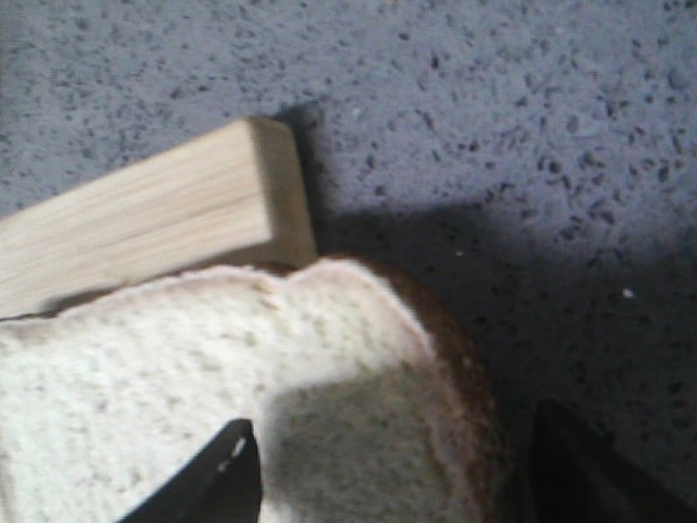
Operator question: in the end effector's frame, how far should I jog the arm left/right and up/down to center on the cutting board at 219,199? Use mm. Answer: left by 45 mm and up by 35 mm
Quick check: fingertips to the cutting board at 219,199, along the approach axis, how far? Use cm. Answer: approx. 5.6 cm
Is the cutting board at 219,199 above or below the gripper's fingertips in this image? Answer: above
